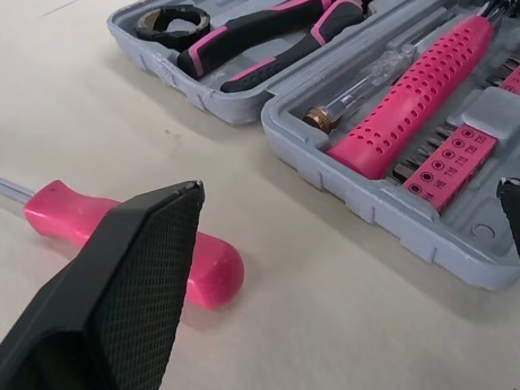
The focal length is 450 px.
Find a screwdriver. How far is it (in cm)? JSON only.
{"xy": [377, 140], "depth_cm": 17.7}
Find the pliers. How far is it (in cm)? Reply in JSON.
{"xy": [326, 9], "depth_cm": 26.3}
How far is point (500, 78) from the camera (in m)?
0.217
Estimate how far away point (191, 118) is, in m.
0.224
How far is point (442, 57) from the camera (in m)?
0.203
